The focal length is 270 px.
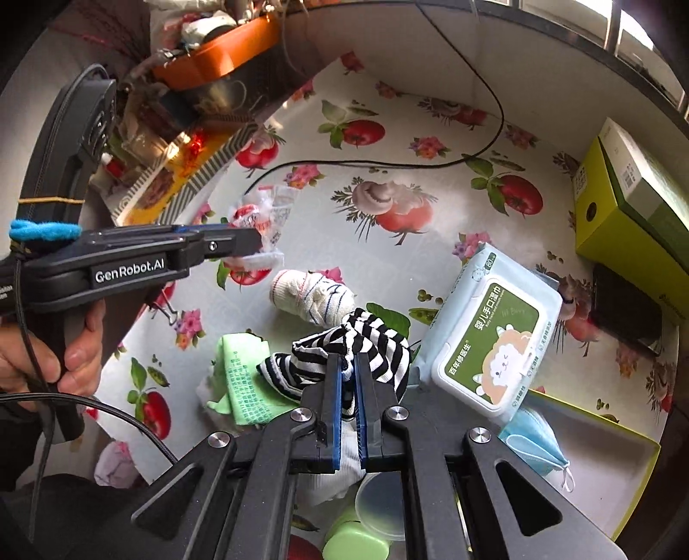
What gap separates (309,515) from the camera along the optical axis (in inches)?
7.61

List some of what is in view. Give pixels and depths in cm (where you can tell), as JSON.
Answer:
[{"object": "black-and-white striped cloth", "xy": [379, 344]}, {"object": "blue face mask", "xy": [534, 439], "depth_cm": 15.5}, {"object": "counter", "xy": [301, 202]}, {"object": "rolled white sock", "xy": [310, 295], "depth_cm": 23.0}, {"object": "green tissue pack", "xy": [241, 379], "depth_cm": 20.5}, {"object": "yellow-green box", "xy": [624, 202]}]

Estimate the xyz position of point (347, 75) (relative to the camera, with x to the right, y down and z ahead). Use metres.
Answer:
(0.006, -0.382, 0.350)

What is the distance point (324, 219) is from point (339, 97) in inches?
9.97

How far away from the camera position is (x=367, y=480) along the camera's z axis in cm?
15.2

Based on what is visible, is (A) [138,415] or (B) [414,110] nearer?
(A) [138,415]

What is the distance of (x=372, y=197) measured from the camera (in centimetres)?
30.5

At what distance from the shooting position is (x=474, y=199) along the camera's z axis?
11.00 inches

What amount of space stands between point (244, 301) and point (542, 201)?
0.399 m

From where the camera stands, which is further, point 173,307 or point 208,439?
point 173,307

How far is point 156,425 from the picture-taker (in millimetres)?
257

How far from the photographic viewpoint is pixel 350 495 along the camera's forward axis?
196 mm

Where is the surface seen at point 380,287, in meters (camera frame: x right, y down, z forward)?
(0.037, -0.005, 0.263)

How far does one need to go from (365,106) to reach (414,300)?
1.140 feet

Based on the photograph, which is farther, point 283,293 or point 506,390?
point 283,293

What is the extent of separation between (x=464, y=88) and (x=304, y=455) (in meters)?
0.491

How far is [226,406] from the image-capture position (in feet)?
0.633

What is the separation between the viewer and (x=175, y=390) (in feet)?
0.885
